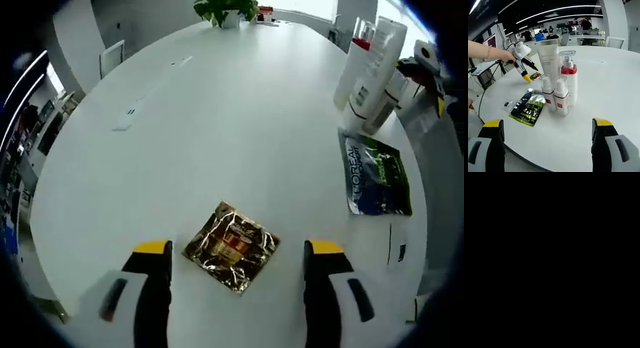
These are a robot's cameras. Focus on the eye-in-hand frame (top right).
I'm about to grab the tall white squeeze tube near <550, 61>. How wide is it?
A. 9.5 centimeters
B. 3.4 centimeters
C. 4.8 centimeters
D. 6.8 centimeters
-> C. 4.8 centimeters
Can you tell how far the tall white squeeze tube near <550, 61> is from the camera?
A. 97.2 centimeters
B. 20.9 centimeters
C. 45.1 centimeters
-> B. 20.9 centimeters
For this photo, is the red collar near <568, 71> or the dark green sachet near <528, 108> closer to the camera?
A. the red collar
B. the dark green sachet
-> A. the red collar
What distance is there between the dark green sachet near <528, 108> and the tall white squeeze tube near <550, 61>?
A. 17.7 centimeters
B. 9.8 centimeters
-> A. 17.7 centimeters
